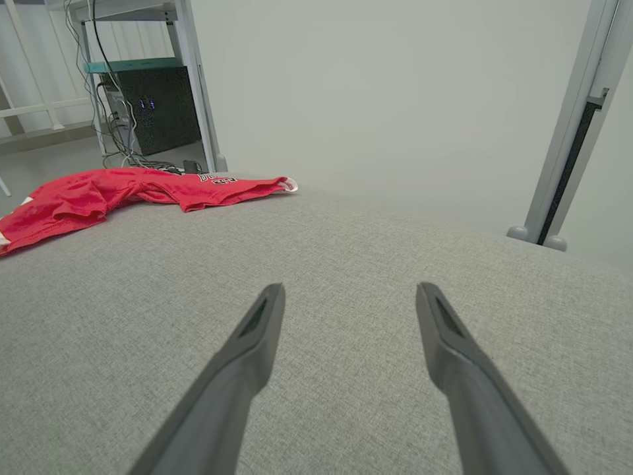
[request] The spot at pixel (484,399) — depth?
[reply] About 2.5 inches.
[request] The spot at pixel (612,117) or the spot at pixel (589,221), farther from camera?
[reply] The spot at pixel (589,221).
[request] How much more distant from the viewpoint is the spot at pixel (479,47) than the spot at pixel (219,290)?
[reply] About 10.5 inches.
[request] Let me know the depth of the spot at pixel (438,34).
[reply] About 22.5 inches.
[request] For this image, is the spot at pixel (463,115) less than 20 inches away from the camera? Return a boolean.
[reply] False
